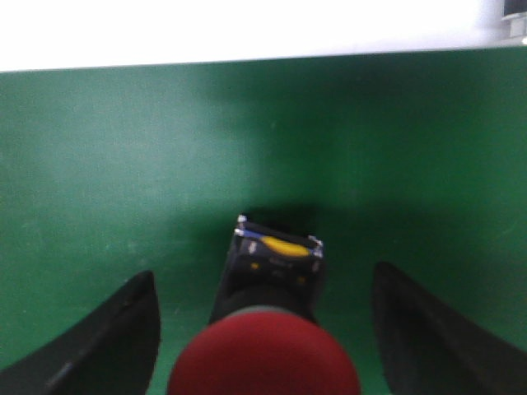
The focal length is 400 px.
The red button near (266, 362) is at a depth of 0.080 meters.
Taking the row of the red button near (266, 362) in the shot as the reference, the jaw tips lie above it.
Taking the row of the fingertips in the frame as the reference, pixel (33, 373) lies below it.
